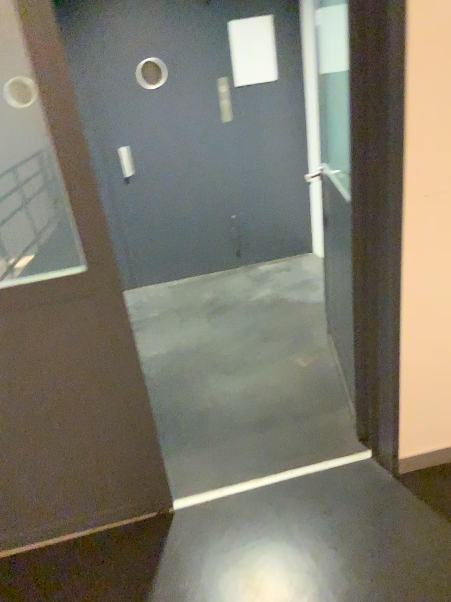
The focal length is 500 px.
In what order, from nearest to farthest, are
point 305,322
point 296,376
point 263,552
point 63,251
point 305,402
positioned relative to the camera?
point 63,251 < point 263,552 < point 305,402 < point 296,376 < point 305,322

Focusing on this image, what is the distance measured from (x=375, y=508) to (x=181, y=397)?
3.71 feet

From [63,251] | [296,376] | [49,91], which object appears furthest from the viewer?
[296,376]

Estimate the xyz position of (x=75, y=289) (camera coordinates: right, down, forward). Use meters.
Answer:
(-0.46, -0.02, 1.55)

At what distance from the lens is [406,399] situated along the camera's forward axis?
183 cm

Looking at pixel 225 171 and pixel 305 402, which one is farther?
pixel 225 171

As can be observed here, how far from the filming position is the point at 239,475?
2064 millimetres

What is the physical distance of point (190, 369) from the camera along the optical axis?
2834 mm

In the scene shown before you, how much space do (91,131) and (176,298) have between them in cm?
134

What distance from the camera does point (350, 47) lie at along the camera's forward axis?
1.56 m

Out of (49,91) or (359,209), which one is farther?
(359,209)

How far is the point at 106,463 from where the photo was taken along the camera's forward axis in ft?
6.03

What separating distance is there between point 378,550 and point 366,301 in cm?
86

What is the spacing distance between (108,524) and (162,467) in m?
0.29

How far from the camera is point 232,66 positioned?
140 inches

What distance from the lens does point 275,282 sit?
3799 millimetres

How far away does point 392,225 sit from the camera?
1.56 metres

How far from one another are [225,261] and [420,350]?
2552mm

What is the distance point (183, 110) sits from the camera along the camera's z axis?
3619 millimetres

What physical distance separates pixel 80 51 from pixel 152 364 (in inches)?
84.4

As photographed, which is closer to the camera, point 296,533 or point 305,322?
point 296,533

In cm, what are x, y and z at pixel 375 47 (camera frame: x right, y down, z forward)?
(45, -73, 147)

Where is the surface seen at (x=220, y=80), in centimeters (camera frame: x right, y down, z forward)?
(-3, -154, 358)
